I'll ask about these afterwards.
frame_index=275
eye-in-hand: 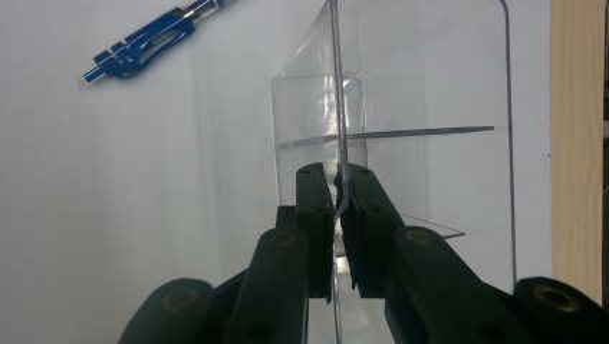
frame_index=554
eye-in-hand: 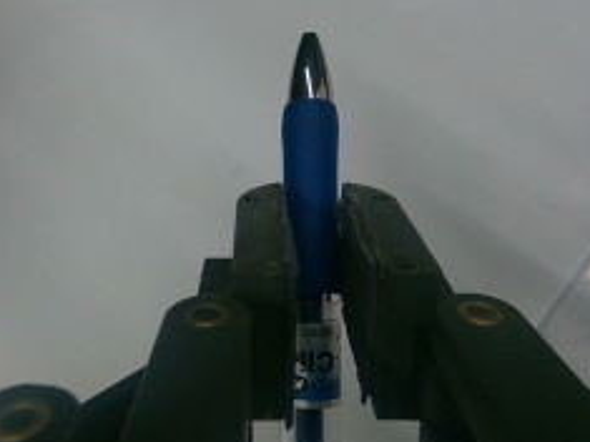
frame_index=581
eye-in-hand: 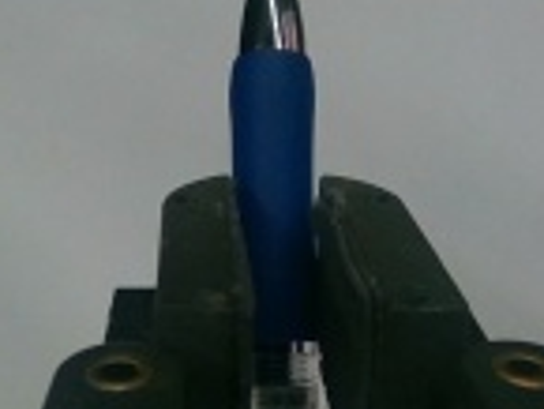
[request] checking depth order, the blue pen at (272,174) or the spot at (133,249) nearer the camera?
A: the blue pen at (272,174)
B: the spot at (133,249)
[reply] A: the blue pen at (272,174)
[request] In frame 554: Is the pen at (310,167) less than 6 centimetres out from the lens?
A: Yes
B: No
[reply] B: No
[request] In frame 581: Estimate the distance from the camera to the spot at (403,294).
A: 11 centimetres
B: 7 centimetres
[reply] B: 7 centimetres
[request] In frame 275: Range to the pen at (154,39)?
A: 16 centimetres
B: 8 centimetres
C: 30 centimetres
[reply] A: 16 centimetres
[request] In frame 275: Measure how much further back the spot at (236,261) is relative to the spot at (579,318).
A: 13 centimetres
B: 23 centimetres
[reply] A: 13 centimetres
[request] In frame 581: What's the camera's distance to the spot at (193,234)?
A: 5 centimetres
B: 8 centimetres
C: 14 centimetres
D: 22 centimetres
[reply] B: 8 centimetres
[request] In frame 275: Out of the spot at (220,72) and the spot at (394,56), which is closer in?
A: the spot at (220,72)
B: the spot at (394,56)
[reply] A: the spot at (220,72)
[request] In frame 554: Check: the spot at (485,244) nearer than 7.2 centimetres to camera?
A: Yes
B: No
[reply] B: No
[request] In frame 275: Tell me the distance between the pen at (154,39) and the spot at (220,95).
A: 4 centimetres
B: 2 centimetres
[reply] A: 4 centimetres
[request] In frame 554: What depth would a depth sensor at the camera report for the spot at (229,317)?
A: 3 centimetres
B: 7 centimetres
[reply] B: 7 centimetres
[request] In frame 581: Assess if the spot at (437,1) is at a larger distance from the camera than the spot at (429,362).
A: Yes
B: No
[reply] A: Yes
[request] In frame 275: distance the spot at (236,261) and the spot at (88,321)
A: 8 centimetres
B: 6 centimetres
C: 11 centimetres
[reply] A: 8 centimetres
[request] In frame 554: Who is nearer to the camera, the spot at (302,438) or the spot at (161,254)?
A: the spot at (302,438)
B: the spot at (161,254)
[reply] A: the spot at (302,438)
